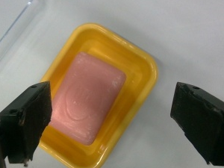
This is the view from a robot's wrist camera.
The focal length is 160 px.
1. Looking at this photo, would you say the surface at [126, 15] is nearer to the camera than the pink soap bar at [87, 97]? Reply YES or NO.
NO
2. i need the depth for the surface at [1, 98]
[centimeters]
18.1 centimeters
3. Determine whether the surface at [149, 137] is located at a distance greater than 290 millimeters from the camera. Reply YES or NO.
NO
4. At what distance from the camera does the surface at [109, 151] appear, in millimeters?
149 millimeters
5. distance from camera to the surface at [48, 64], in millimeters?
187 millimeters
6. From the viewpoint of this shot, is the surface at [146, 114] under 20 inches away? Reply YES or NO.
YES
